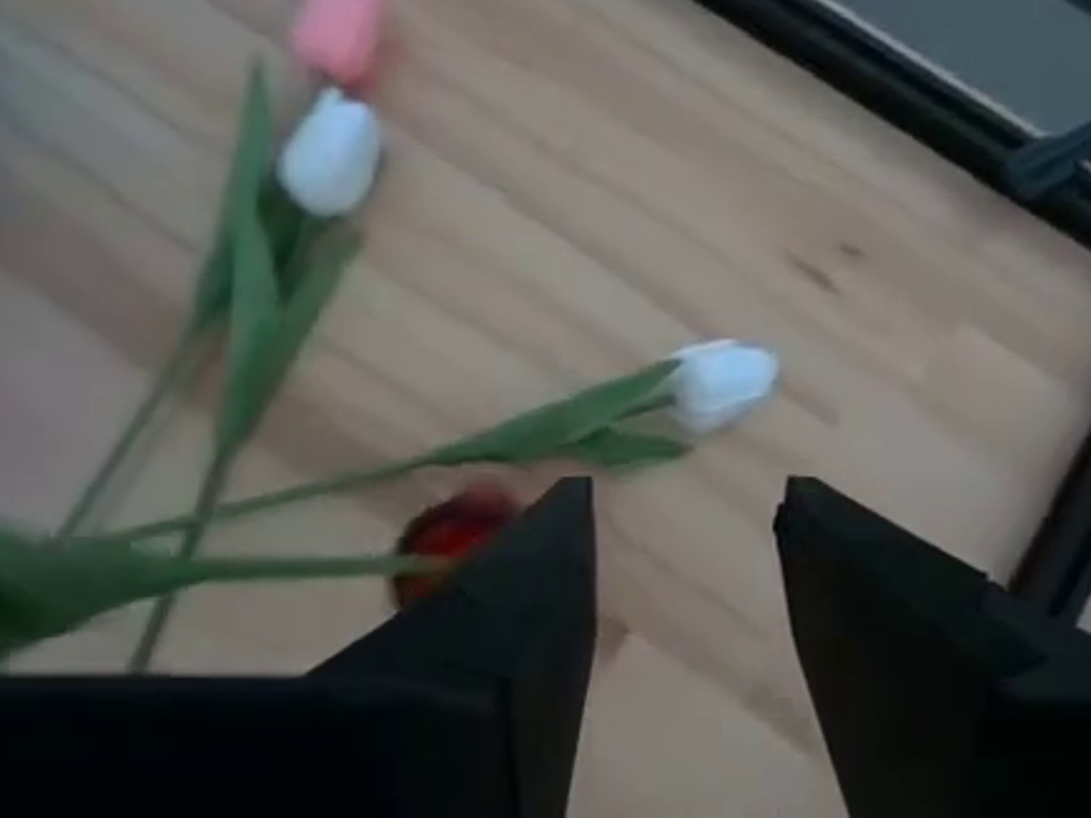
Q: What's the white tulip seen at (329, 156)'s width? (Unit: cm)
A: approximately 3.4 centimeters
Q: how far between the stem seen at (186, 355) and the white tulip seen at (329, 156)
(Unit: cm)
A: approximately 9.7 centimeters
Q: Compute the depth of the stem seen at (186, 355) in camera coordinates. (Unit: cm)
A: approximately 31.9 centimeters
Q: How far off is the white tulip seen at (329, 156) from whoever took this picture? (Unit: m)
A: approximately 0.310 meters
